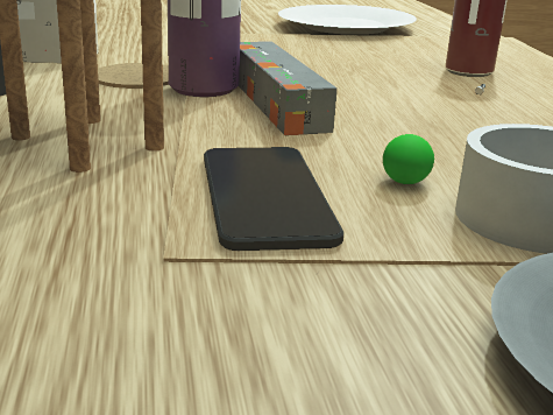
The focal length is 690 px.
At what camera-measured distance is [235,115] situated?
624mm

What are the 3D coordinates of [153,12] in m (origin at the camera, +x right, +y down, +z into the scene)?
(-0.089, -0.141, 0.495)

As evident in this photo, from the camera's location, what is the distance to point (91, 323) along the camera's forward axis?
1.068 ft

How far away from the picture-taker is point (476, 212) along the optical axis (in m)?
0.427

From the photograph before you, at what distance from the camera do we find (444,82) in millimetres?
761

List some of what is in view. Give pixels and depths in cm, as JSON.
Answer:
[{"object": "phone", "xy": [268, 201], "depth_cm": 43.8}, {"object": "jar", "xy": [204, 19], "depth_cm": 63.8}]

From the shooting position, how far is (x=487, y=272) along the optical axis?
0.392m

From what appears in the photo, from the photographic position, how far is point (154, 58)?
1.672ft

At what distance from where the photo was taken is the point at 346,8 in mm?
1115

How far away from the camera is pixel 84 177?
485 millimetres

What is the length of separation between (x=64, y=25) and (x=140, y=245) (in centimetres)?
16.4

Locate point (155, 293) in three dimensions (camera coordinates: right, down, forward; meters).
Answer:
(-0.062, 0.044, 0.353)
